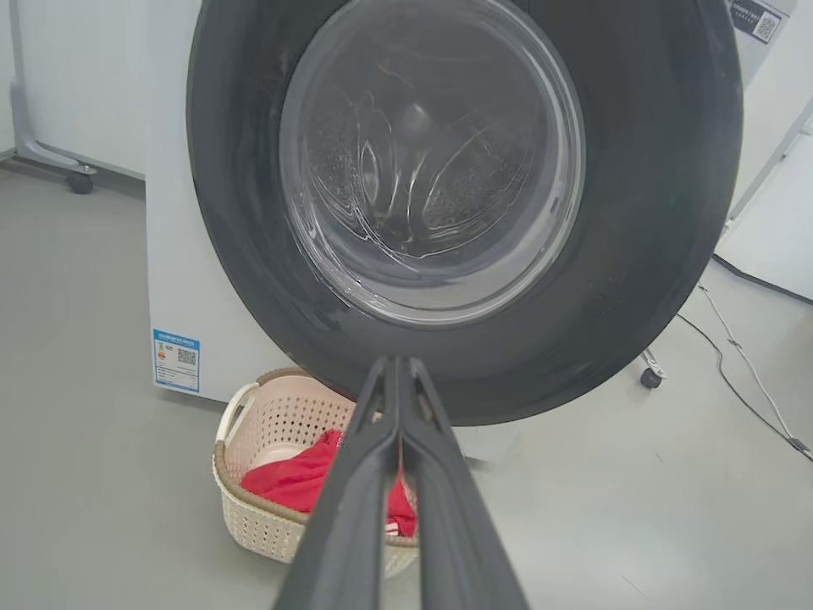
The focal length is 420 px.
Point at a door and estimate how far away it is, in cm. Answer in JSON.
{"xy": [646, 255], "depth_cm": 30.9}
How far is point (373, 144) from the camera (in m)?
0.470
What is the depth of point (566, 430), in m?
0.911
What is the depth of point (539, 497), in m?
0.751
